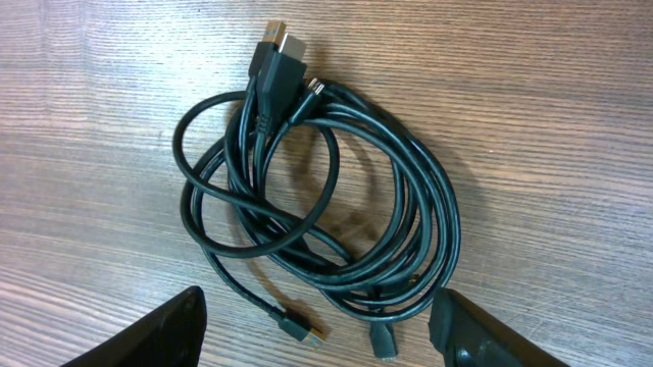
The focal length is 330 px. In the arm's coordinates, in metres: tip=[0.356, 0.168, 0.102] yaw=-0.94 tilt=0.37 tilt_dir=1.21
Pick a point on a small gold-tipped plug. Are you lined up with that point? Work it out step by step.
Small gold-tipped plug: pixel (303, 328)
Spot straight below the gripper: (362, 218)
Offset right in the image: about -0.037 m
Offset up in the image: about -0.074 m
Image right, in the arm's axes = (cos(yaw), sin(yaw)) = (cos(-0.94), sin(-0.94)) = (0.590, -0.808)
Image up, in the arm's axes = (-sin(yaw), cos(yaw)) = (0.808, 0.590)
Move = offset right * image right + offset up * image up = -0.037 * (0.590, -0.808) + (-0.074) * (0.808, 0.590) = (-0.082, -0.014) m
Goal = tip + move = (0.356, 0.168) + (-0.082, -0.014) = (0.274, 0.154) m
Distance to move = sqrt((-0.082)^2 + (-0.014)^2) = 0.083 m
Lined up (within 0.02 m)? 0.083 >= 0.02, so no
